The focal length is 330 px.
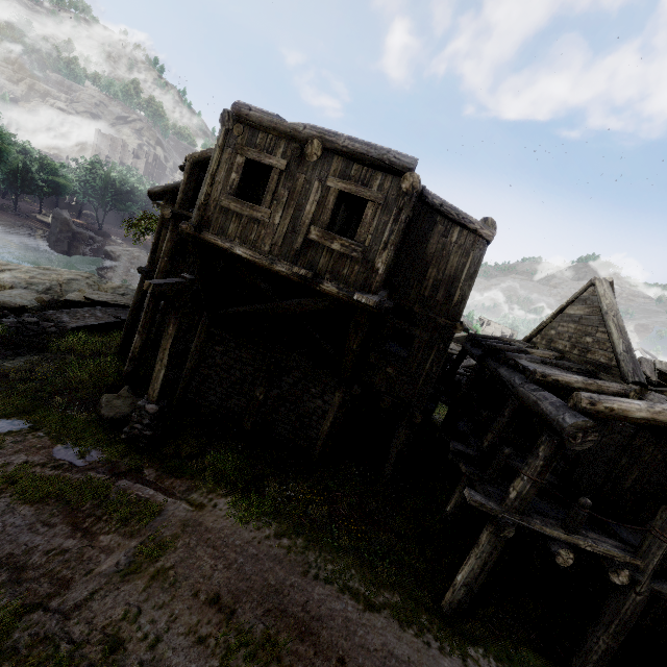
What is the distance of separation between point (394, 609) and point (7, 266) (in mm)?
29957

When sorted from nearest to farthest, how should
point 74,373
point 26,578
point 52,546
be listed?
point 26,578 < point 52,546 < point 74,373

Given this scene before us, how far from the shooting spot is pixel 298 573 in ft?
21.6

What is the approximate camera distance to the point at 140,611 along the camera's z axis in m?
5.18

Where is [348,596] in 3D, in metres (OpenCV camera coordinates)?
(0.29, 5.05, 6.40)

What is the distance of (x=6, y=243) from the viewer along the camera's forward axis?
36.7 meters

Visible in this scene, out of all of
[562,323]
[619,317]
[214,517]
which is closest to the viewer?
[214,517]

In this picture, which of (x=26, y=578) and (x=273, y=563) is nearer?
(x=26, y=578)

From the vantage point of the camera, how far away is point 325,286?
7.55 meters

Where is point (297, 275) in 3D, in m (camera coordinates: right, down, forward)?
(-0.83, -1.33, 7.67)

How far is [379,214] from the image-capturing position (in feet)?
23.8

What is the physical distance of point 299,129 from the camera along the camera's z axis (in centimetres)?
734

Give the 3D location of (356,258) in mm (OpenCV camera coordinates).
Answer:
(525, -1667, 7461)

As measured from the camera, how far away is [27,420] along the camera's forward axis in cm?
844

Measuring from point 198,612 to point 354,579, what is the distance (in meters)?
3.03

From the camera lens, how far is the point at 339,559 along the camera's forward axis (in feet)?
23.8

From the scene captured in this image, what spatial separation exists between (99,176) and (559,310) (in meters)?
67.8

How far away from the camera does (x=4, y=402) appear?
880cm

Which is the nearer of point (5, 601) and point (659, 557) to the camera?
point (5, 601)

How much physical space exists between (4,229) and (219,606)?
52736mm

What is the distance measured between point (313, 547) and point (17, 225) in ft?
183

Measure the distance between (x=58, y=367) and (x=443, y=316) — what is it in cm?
1326

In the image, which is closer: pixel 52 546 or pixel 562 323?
pixel 52 546
